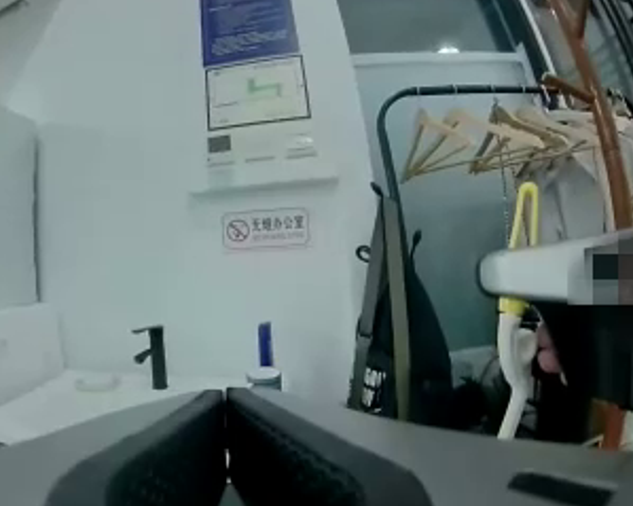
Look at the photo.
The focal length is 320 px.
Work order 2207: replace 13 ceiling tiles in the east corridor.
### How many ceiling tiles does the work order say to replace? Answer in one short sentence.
The work order says to replace 13 ceiling tiles.

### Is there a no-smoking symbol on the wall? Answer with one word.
Yes

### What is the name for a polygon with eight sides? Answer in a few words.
An octagon

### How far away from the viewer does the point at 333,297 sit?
That's 90.1 cm.

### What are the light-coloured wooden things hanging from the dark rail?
Clothes hangers

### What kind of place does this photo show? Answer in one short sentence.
It shows an indoor room with white walls, a washbasin area and a clothes rack.

